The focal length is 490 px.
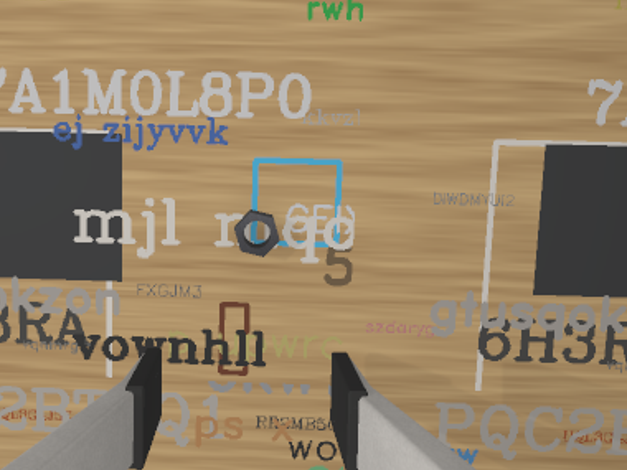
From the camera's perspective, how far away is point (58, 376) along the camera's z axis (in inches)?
9.51

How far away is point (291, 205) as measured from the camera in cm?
23.9

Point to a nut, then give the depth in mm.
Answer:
(251, 246), 232 mm

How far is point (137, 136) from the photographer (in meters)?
0.222

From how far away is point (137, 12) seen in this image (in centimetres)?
21.1

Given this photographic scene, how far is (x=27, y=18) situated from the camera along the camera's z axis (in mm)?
204

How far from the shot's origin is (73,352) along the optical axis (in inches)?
9.44

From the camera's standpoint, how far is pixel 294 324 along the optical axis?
0.251 m

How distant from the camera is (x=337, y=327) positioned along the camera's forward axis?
0.834ft
